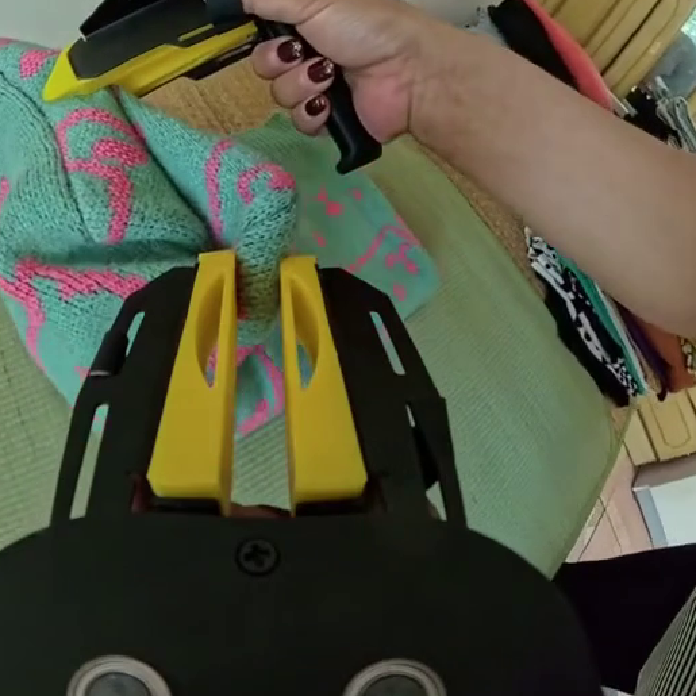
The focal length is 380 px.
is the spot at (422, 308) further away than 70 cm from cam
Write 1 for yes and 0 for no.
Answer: 0
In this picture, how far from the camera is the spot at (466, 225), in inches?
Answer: About 21.6 in.
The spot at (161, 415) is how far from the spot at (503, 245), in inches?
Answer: Best guess: 23.9 in.
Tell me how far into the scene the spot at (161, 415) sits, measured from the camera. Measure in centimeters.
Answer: About 7.2 cm from the camera.
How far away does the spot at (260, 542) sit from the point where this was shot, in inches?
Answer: Depth: 2.1 in.
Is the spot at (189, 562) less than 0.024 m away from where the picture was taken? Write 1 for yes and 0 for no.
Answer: 0
